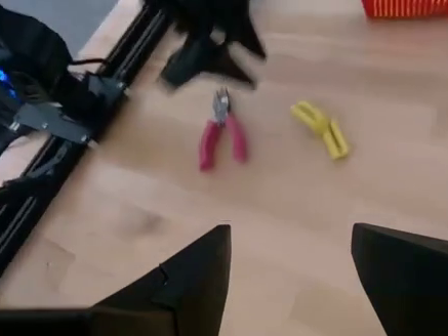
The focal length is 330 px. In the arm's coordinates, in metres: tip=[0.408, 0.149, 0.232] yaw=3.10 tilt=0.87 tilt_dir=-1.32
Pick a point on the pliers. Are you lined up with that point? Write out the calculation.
Pliers: pixel (222, 121)
Where the gripper would land if lowered vertically: (361, 311)
Offset right in the image ≈ -0.156 m
Offset up in the image ≈ 0.253 m
Image right, in the arm's axes = (cos(yaw), sin(yaw)) = (cos(3.10), sin(3.10)) = (-0.999, 0.042)
Image up, in the arm's axes = (-sin(yaw), cos(yaw)) = (-0.042, -0.999)
Move = offset right * image right + offset up * image up = -0.156 * (-0.999, 0.042) + 0.253 * (-0.042, -0.999) = (0.145, -0.259) m
New position = tip + move = (0.408, 0.149) + (0.145, -0.259) = (0.553, -0.110) m
Distance to move = sqrt(0.145^2 + (-0.259)^2) = 0.297 m
Lined up (within 0.02 m)? 0.297 >= 0.02, so no
